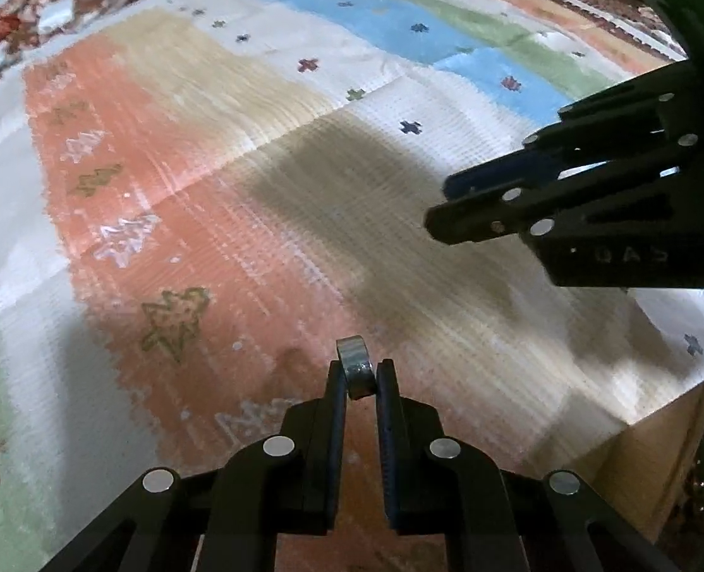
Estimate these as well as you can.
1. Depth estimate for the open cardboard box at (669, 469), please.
0.088 m.
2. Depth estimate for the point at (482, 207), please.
0.133 m.
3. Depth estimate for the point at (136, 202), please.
0.208 m.
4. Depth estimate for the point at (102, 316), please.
0.169 m.
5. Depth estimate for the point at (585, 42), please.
0.406 m.
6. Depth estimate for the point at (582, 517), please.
0.048 m.
